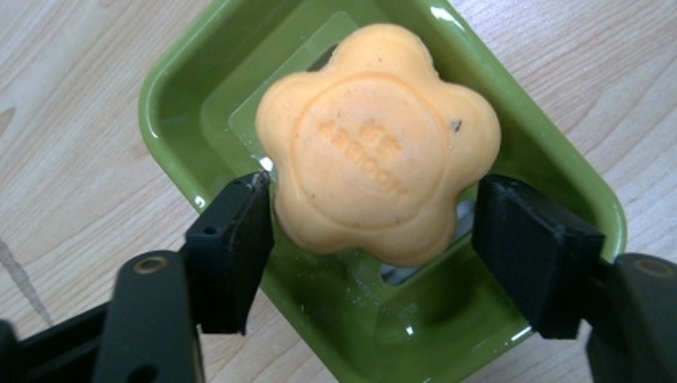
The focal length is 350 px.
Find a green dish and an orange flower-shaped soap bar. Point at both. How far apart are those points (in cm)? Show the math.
Green dish: pixel (422, 331), depth ≈ 11.7 cm
Orange flower-shaped soap bar: pixel (379, 136), depth ≈ 6.9 cm
Gap in the image plane ≈ 6.2 cm
Depth gap = 11.7 − 6.9 = 4.8 cm
Straight-line distance = √(gap in the image plane² + depth gap²) = √(6.2² + 4.8²) = 7.8 cm
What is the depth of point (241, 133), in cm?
12.5
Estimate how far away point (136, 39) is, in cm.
14.1
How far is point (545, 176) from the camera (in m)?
0.081
